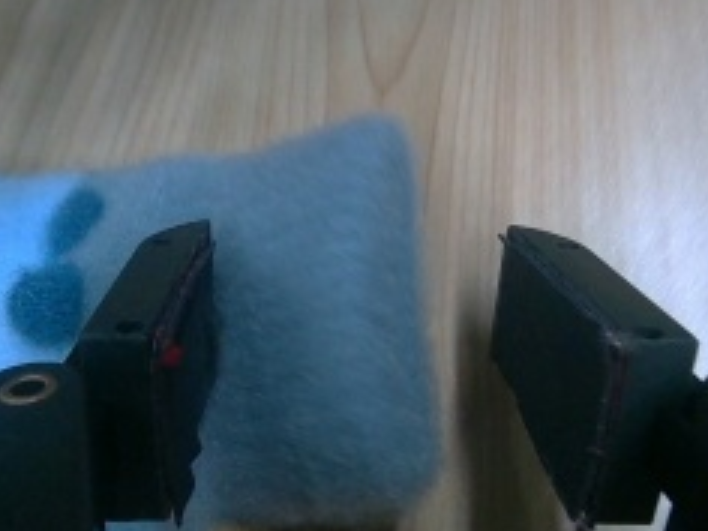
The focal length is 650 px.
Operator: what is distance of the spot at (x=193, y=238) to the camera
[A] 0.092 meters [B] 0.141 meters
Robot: A
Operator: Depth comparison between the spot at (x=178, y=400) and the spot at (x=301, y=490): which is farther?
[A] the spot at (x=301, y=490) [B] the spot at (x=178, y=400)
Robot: A
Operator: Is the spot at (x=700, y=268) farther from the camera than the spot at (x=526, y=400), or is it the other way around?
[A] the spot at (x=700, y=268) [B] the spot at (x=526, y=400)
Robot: A
